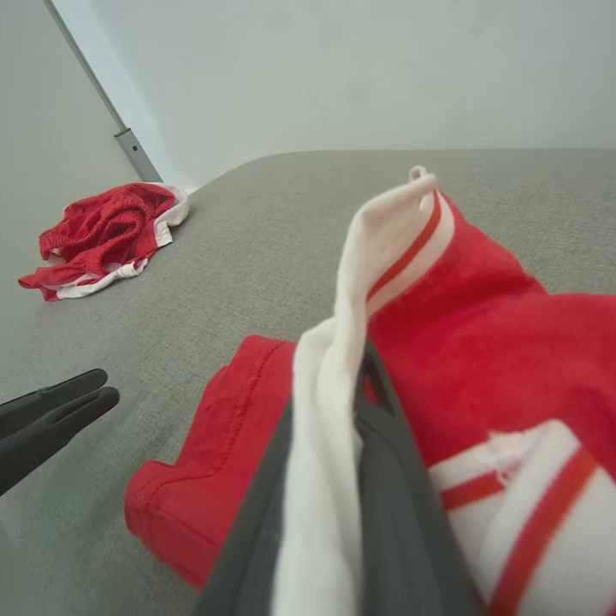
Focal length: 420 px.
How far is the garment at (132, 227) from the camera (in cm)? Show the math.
Actual size ≈ 14.7 cm
Opposite edges: (48, 261), (188, 206)
Size in pixels = sqrt((188 - 48)^2 + (261 - 206)^2) = 150 px
Distance = focal length * actual size / size in pixels = 420 * 14.7 / 150 = 41.2 cm
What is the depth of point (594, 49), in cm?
42.2
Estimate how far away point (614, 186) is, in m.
0.274
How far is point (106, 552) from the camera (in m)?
0.205
